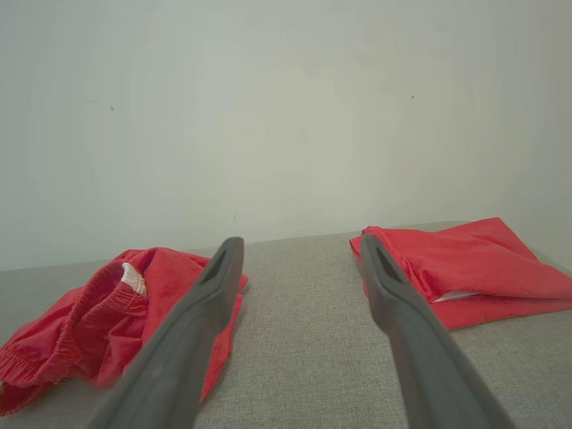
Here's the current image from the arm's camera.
Query: Let me know the depth of pixel (507, 370). (in inches) Reply in plain English.
Result: Approximately 7.9 in.
Query: For this image, determine the depth of pixel (276, 224). (in inches) Reply in plain English.
Result: Roughly 25.5 in.
Query: What's the distance from my viewpoint to pixel (176, 183), in inches? Reply in plain English.
Result: 24.8 in.
